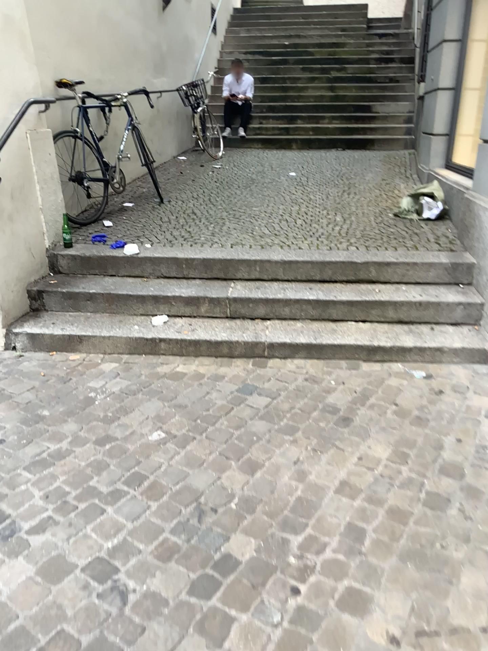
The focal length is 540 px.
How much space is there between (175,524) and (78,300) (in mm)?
1886

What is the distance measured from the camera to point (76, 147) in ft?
13.2

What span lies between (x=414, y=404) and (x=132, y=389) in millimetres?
1358

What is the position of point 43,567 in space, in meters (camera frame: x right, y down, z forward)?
(-0.61, 0.76, 1.63)

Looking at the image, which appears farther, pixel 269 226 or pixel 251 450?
pixel 269 226

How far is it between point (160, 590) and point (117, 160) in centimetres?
385

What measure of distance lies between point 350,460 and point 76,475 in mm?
1058

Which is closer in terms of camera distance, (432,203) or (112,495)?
(112,495)

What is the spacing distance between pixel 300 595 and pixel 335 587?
0.11 m

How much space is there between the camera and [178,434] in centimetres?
228

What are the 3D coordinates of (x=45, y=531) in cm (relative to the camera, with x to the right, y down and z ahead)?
(-65, 70, 177)

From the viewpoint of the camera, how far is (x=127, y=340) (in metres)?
3.06

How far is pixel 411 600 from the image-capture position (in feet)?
4.97

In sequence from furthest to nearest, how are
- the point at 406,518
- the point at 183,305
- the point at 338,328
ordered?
the point at 183,305, the point at 338,328, the point at 406,518

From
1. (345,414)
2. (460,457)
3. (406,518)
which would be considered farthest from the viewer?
(345,414)

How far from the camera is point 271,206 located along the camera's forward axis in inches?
185

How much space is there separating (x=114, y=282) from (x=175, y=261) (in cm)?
40

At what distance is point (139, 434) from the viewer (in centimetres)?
228

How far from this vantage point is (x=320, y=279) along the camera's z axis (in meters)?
3.35

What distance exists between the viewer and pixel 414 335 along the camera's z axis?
2.95 meters

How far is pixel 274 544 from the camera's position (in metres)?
1.71

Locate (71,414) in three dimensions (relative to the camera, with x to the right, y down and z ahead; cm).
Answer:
(-78, 44, 245)

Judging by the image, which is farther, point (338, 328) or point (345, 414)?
point (338, 328)
